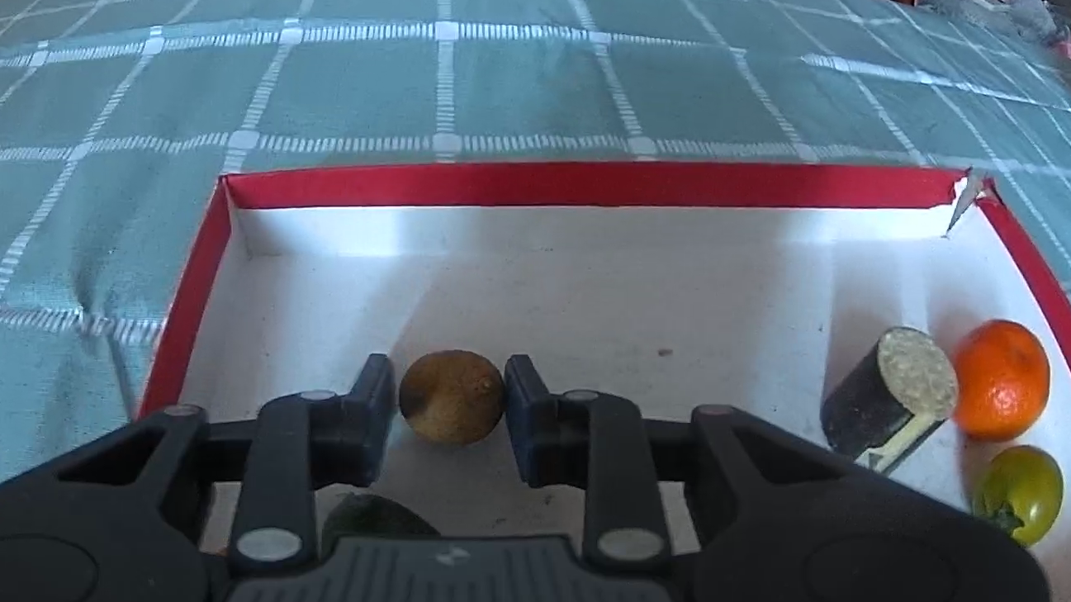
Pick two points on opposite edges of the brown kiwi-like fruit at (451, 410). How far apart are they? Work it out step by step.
Actual size ≈ 2.4 cm
Opposite edges: (451, 349), (451, 446)
Size in the image = 446 − 349 = 97 px
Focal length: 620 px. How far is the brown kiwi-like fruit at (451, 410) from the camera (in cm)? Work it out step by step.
Depth = focal length × actual size / size in the image = 620 × 2.4 / 97 = 15.3 cm
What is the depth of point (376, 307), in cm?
19.2
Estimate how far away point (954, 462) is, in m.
0.142
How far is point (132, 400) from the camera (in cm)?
16.4
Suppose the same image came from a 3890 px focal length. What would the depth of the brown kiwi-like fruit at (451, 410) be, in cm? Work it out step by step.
Depth = focal length × actual size / size in the image = 3890 × 2.4 / 97 = 96.2 cm
